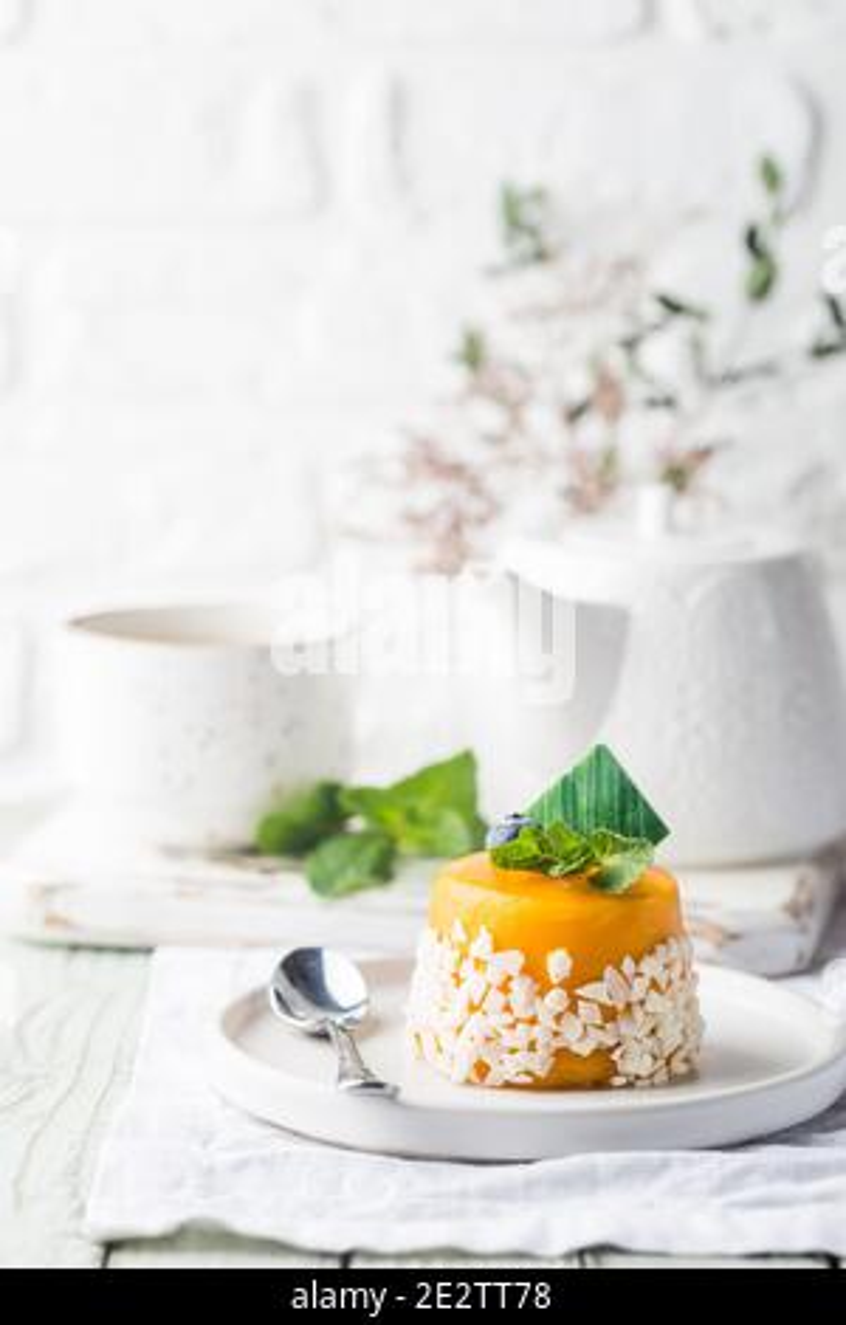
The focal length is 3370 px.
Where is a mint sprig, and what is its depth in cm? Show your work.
Pixel: (579, 855)
Opposite edges: (494, 847), (650, 864)
Apparent size = sqrt((650 - 494)^2 + (864 - 847)^2) = 157 px
True size: about 4.0 cm
Distance from the camera = focal length * true size / apparent size = 3370 * 4.0 / 157 = 85.9 cm
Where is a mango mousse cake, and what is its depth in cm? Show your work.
Pixel: (559, 948)
Opposite edges: (517, 1086), (613, 756)
Apparent size = sqrt((613 - 517)^2 + (1086 - 756)^2) = 344 px
True size: about 8.8 cm
Distance from the camera = focal length * true size / apparent size = 3370 * 8.8 / 344 = 86.2 cm
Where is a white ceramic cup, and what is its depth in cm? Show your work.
Pixel: (193, 723)
Opposite edges: (60, 700), (351, 748)
Apparent size = sqrt((351 - 60)^2 + (748 - 700)^2) = 295 px
True size: about 9.5 cm
Distance from the camera = focal length * true size / apparent size = 3370 * 9.5 / 295 = 108.5 cm
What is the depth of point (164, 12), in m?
1.256
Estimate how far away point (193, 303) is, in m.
1.272
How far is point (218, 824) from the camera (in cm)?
108.5
